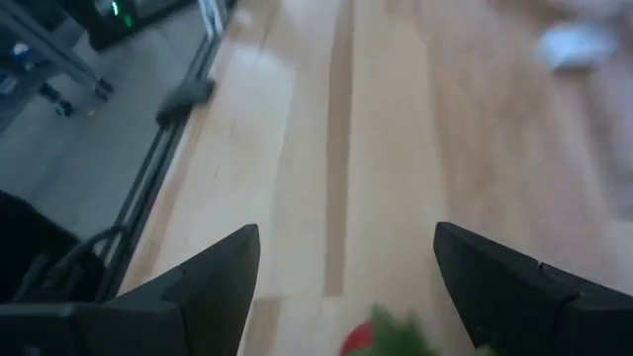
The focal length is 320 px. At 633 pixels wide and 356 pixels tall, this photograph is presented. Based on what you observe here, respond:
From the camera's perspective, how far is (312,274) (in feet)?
0.463

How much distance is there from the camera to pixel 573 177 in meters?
0.117

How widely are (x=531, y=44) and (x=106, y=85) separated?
3546mm

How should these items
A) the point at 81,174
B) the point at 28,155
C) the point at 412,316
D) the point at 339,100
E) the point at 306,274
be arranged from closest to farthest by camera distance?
the point at 412,316, the point at 306,274, the point at 339,100, the point at 81,174, the point at 28,155

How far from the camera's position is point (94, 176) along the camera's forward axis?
214.0 cm

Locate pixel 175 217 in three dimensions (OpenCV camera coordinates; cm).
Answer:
(-9.0, 2.4, 20.3)

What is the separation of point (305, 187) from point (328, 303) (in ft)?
0.203

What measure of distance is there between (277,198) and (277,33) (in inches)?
6.85

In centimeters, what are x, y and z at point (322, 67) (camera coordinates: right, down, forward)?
(0.3, -7.8, 22.2)

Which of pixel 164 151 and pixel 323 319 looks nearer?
pixel 323 319

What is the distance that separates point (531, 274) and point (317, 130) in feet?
0.457

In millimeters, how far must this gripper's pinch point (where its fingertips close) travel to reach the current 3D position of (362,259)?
31

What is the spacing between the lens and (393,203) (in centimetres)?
14.3

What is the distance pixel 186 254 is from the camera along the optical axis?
0.181m

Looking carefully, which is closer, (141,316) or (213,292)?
(141,316)

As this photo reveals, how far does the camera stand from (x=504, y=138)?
137 millimetres

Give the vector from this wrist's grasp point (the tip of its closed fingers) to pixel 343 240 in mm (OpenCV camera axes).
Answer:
(1, 9, 34)

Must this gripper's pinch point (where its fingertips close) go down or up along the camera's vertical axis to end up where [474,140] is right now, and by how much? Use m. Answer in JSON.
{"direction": "up", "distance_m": 0.036}

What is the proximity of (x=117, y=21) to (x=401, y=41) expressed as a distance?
1.500ft

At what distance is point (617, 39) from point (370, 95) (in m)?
0.106

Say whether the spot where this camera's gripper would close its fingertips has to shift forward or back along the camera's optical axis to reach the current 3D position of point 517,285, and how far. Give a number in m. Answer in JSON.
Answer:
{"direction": "back", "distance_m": 0.041}

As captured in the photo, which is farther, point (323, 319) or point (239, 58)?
point (239, 58)

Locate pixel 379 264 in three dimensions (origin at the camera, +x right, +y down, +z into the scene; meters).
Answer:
(0.025, 0.034, 0.131)

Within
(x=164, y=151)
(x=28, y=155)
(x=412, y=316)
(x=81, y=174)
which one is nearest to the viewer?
(x=412, y=316)

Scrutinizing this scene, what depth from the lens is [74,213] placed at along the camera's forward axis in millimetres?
1985

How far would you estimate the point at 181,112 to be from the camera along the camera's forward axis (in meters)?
0.273

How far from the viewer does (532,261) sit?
0.075m
